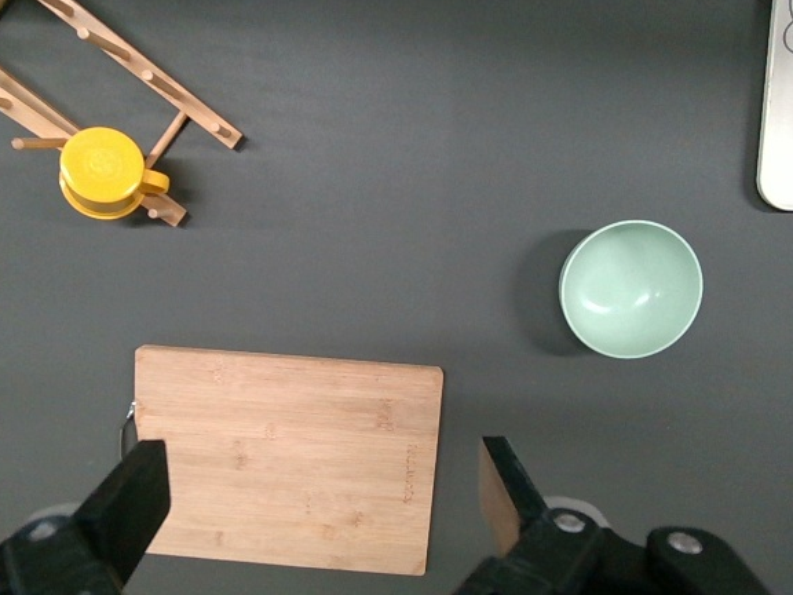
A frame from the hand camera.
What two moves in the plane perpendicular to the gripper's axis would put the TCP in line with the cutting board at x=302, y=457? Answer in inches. 2.1 left, then 7.1 down
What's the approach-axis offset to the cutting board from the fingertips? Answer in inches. 15.9
